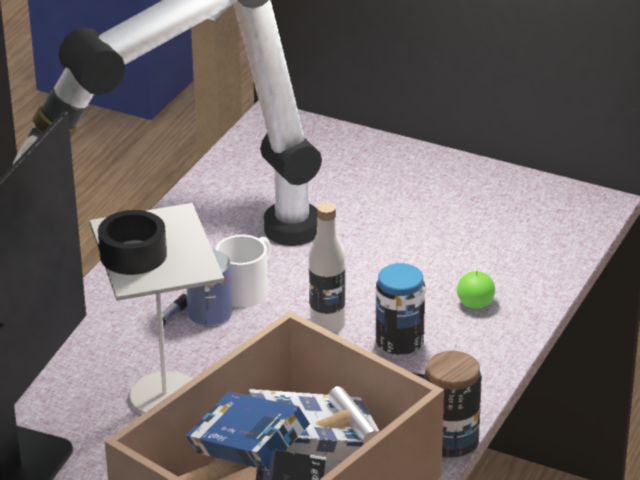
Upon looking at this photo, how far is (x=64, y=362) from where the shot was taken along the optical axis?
3.43m

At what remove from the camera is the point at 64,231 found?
3.24 meters

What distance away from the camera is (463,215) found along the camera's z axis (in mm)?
3764

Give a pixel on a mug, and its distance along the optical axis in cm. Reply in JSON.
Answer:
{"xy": [247, 268], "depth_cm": 350.4}

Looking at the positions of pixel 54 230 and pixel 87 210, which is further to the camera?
pixel 87 210

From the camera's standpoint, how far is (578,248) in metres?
3.68

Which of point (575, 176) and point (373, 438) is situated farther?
point (575, 176)

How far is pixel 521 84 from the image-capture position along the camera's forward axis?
3.80 meters

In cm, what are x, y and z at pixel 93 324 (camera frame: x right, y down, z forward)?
(-37.6, 14.0, 351.4)

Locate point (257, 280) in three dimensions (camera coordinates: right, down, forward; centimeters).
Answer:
(-10.4, 6.7, 352.9)

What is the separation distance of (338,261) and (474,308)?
267 mm

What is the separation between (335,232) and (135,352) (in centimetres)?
38.3

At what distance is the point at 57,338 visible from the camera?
10.832 feet

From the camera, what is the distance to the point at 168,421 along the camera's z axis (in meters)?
3.10

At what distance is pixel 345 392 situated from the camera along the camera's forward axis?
3.13 metres

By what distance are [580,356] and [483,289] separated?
0.63 meters

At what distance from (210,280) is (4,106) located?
6.637 ft

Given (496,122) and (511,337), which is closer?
(511,337)
